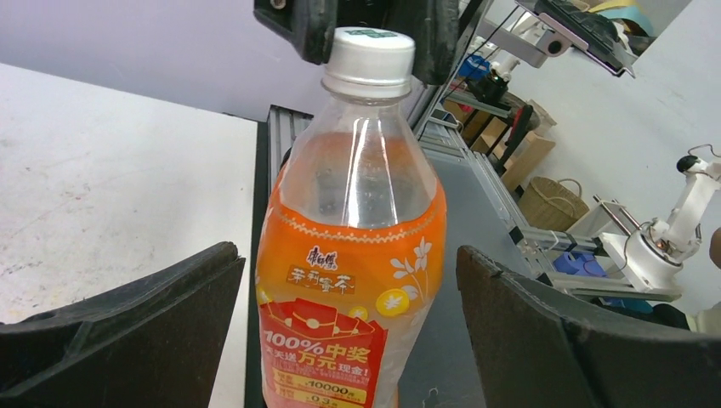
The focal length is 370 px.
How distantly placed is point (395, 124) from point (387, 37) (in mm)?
28

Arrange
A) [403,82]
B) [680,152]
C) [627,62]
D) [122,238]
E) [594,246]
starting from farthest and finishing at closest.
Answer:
[680,152]
[594,246]
[627,62]
[122,238]
[403,82]

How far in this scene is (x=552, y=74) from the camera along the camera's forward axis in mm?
2445

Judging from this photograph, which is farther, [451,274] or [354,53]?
[451,274]

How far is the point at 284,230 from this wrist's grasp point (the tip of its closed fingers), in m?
0.035

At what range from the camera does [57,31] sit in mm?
593

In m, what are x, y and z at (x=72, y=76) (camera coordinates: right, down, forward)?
(-0.505, -0.234, 0.642)

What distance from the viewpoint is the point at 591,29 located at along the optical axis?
49.8 cm

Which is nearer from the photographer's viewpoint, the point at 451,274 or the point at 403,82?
the point at 403,82

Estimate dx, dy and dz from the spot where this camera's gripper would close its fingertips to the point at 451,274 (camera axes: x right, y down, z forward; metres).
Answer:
(0.164, 0.095, 0.480)

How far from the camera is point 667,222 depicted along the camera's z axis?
79.2cm

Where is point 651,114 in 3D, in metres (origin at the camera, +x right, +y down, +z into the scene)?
(1.547, -0.497, 1.916)

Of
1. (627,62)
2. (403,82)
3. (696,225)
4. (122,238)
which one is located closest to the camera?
(403,82)

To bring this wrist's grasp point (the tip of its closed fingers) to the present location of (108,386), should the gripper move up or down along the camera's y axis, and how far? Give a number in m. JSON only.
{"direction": "down", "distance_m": 0.019}

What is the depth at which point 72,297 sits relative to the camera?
378mm

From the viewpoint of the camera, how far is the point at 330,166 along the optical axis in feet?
0.396

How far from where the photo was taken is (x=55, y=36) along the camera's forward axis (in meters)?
0.597

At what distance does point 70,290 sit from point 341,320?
15.54 inches

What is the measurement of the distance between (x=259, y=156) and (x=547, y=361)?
0.626 meters

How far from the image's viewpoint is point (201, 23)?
622mm

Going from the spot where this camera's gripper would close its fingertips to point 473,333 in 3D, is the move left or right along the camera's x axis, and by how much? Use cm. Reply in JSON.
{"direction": "right", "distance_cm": 4.4}

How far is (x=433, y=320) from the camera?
0.544 meters

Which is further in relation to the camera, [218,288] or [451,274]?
[451,274]

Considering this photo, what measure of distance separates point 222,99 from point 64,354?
0.739m

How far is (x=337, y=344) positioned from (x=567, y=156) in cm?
257.9

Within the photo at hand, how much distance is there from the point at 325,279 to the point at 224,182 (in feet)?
1.645

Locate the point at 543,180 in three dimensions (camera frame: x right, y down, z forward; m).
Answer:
(1.155, -0.174, 2.281)
